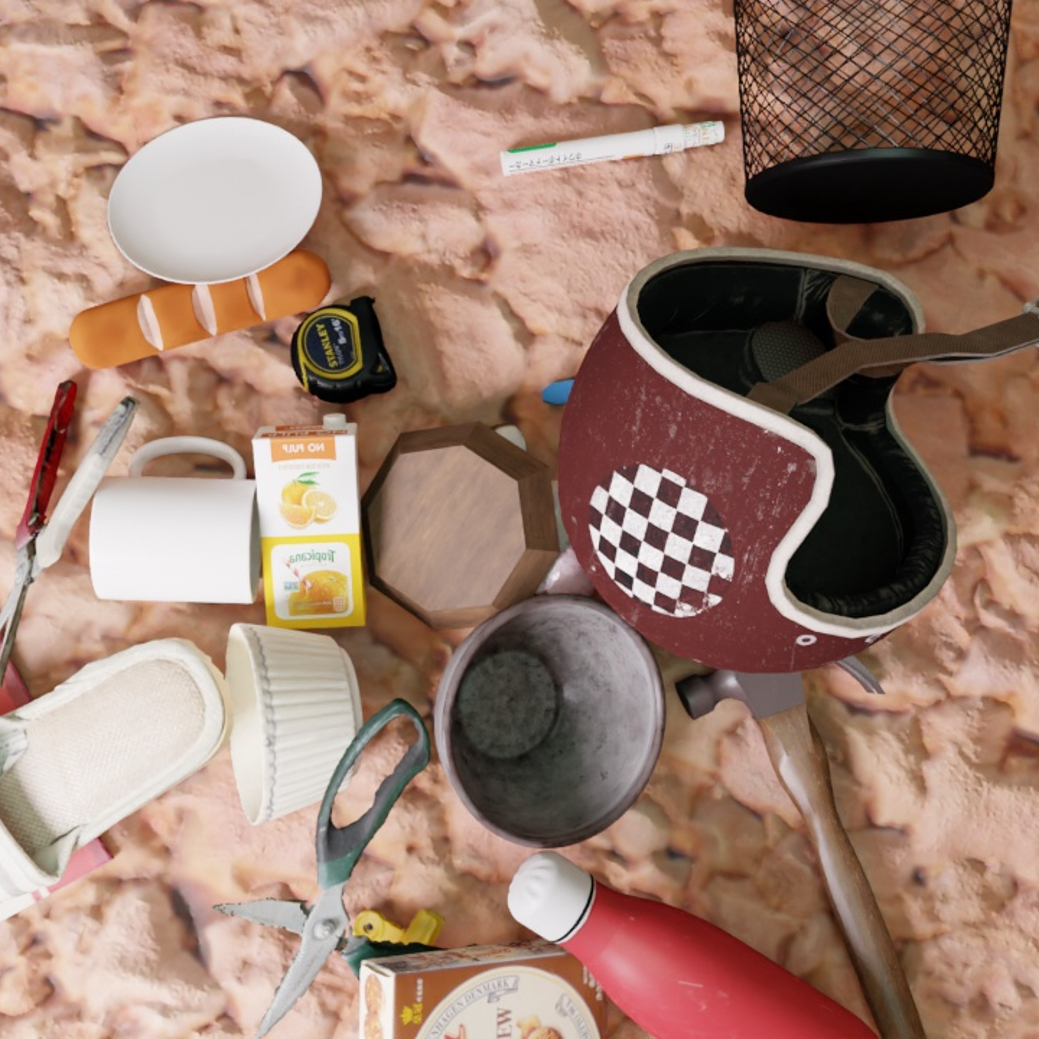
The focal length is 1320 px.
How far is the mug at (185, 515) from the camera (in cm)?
79.9
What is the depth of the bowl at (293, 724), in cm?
76.8
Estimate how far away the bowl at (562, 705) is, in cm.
77.9
